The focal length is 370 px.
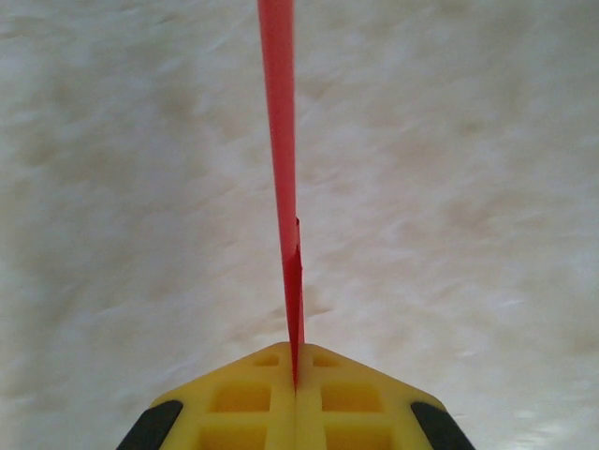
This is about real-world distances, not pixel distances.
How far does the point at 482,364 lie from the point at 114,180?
0.336 meters

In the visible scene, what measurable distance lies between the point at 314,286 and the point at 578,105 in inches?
11.30

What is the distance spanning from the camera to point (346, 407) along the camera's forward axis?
0.074 m

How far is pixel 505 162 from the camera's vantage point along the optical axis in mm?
314

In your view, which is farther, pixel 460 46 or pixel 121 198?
pixel 460 46

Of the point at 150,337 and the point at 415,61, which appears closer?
the point at 150,337

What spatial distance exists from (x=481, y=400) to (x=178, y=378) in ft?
0.739

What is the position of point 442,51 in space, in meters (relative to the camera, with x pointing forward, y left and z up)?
(0.345, -0.141, 0.167)

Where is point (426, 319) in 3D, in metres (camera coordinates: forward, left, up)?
(0.283, -0.103, -0.070)

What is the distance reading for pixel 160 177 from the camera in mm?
322

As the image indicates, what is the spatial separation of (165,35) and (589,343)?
45.5 centimetres

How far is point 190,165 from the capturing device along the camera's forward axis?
324mm

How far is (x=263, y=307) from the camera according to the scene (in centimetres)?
29.0

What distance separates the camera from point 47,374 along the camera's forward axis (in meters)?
0.283

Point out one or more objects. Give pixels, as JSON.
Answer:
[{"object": "paper plane", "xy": [279, 141]}]

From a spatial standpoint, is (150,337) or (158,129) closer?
(150,337)

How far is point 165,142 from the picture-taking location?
33.1 centimetres

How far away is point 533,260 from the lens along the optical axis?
0.956 feet
